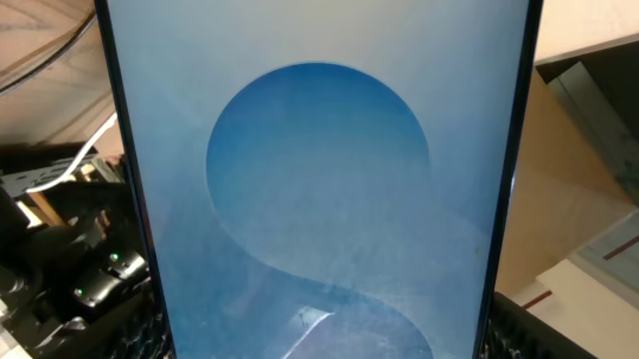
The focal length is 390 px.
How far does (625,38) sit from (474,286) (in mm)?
673

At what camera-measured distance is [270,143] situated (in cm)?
7.4

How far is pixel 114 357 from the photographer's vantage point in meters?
0.07

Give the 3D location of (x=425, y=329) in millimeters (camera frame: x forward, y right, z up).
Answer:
(88, 24, -34)

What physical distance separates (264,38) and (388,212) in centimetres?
4.1

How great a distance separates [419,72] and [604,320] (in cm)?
235.6

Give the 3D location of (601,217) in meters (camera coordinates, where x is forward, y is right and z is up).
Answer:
(0.837, 0.624, -0.084)

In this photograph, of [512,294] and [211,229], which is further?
[512,294]

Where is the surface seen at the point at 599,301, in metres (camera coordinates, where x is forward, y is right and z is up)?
(1.896, 1.399, -0.611)

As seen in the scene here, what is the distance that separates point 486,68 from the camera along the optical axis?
0.07 meters

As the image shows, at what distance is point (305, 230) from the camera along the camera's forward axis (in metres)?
0.08

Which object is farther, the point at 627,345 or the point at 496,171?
the point at 627,345

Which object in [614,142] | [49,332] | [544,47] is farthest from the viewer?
[614,142]

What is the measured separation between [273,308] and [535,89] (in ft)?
3.02

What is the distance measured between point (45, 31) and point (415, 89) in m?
0.37

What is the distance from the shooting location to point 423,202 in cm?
7.7

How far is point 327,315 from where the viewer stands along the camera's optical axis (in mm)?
87

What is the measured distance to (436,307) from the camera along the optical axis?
86mm

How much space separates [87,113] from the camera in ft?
1.66

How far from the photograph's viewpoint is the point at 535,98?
0.84 m

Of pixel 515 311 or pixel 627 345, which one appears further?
pixel 627 345

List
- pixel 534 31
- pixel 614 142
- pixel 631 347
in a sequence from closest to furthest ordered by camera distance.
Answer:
pixel 534 31
pixel 614 142
pixel 631 347

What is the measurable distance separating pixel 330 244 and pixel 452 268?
2.7 cm
